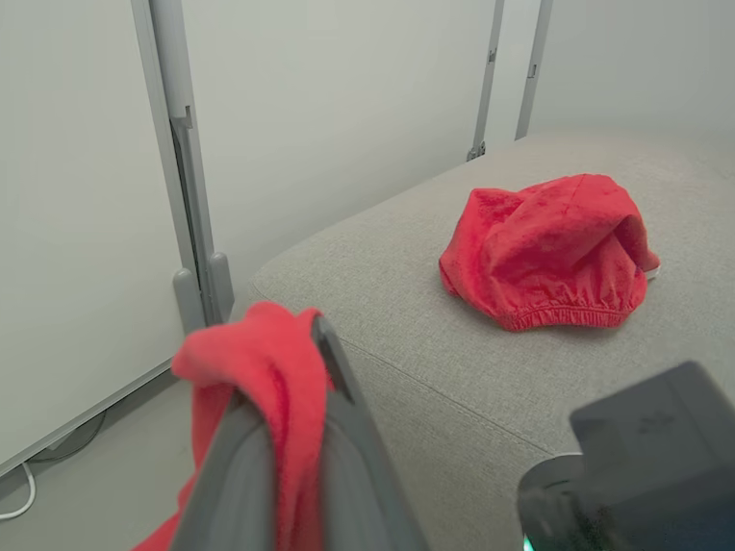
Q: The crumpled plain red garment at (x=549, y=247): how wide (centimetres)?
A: I'd say 12.9 cm.
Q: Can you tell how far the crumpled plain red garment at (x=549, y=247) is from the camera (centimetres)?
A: Approximately 40.6 cm.
